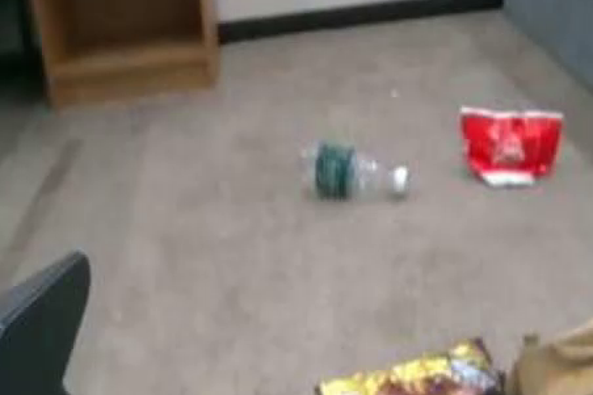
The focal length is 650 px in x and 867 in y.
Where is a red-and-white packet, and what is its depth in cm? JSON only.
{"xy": [511, 145], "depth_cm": 104.9}
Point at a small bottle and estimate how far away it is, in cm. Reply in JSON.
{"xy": [335, 171], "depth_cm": 104.1}
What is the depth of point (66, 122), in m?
1.467
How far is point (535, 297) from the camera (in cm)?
81.7
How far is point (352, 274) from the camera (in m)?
0.898
